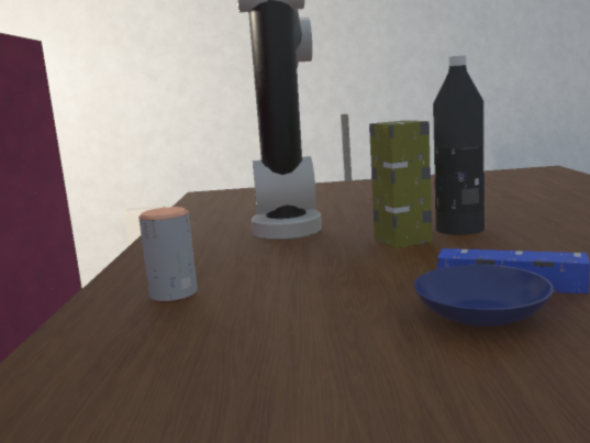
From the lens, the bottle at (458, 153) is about 38.8 inches away.
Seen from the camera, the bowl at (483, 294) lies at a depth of 28.0 inches.
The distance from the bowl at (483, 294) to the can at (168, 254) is 16.2 inches.
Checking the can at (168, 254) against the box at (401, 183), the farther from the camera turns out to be the box.
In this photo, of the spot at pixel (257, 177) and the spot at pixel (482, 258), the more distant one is the spot at pixel (257, 177).
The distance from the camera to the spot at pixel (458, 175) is 39.2 inches.
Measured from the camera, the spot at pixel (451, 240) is 39.0 inches away.
